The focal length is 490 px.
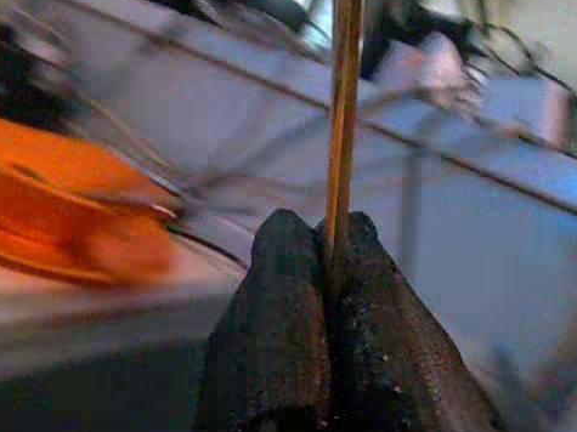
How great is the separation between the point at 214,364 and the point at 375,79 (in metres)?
0.503

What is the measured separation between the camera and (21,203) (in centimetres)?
32.0

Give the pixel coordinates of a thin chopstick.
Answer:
(343, 63)

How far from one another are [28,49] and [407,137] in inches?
19.44

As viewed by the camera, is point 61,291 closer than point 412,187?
Yes

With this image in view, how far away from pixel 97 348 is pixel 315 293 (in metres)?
0.253

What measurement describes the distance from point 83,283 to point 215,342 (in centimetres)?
30.2

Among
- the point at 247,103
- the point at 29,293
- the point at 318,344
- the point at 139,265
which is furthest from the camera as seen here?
the point at 247,103

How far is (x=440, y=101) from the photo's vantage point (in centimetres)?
44.7

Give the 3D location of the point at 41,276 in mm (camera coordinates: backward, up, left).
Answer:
(-322, -40, 164)

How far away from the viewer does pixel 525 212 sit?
405 millimetres

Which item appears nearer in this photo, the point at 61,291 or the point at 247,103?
the point at 61,291

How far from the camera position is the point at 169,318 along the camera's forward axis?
35.1 cm

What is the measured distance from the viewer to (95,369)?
0.281 metres

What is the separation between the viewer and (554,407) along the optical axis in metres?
0.346

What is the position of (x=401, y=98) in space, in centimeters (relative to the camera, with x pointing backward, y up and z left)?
(-44.6, 10.8, -10.4)

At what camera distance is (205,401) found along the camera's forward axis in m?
0.061

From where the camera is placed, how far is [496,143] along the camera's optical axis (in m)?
0.409
